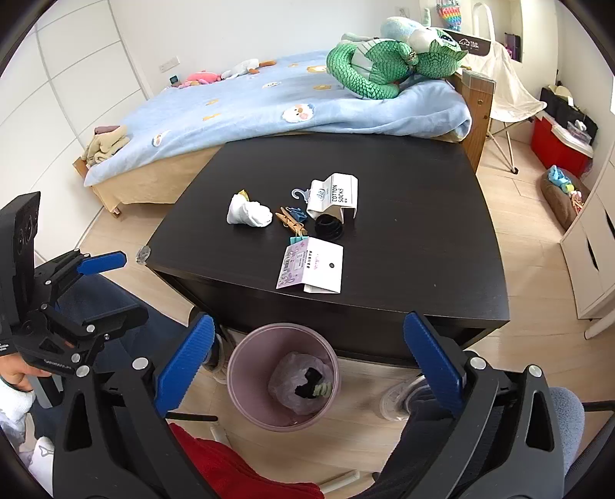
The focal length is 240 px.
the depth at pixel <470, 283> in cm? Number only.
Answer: 23.0
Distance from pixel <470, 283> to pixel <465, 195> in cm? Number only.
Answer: 16.2
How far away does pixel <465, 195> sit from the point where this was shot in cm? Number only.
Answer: 31.1
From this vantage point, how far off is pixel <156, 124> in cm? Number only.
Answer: 95.4
